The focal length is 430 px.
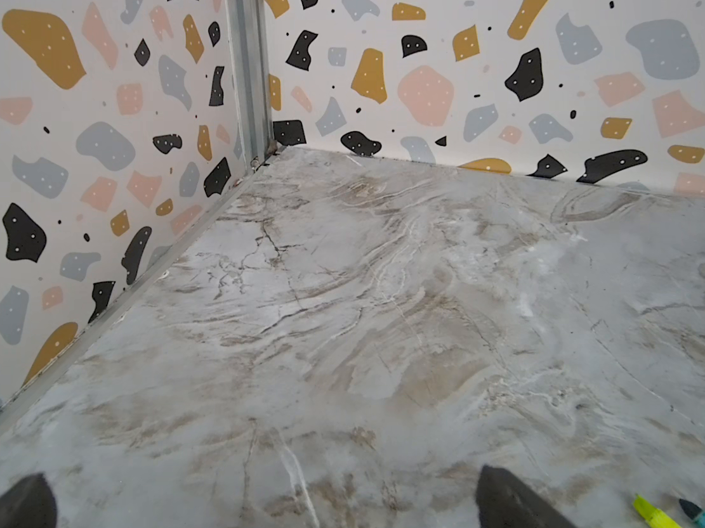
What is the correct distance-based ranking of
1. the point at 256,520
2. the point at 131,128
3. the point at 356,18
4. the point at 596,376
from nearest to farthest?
the point at 256,520
the point at 596,376
the point at 131,128
the point at 356,18

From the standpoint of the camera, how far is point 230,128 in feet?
1.65

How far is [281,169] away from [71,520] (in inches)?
14.22

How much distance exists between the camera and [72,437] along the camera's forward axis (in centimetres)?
21.4

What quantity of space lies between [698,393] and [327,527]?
21.2 centimetres

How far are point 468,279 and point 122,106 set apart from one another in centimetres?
31.2

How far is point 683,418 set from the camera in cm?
25.8

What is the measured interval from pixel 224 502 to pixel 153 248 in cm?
27.7

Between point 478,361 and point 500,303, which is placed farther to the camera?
point 500,303

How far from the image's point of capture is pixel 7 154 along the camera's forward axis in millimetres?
249

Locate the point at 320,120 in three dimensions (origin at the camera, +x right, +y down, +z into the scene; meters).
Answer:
(-0.045, -0.166, 0.529)

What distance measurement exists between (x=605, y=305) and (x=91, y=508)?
328 mm

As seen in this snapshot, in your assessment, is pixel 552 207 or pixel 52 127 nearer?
pixel 52 127

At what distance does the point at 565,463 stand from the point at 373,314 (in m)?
0.13

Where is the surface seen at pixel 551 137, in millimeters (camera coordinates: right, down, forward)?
(192, -120, 479)

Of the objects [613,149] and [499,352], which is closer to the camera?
[499,352]

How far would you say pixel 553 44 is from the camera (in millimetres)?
436

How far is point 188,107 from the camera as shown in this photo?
0.42 metres

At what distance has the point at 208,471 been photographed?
0.21 metres

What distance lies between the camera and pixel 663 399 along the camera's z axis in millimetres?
267

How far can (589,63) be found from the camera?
17.23 inches

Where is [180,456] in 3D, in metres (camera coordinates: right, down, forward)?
(-0.091, 0.095, 0.213)

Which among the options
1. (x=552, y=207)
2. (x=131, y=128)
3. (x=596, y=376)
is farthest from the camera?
(x=552, y=207)
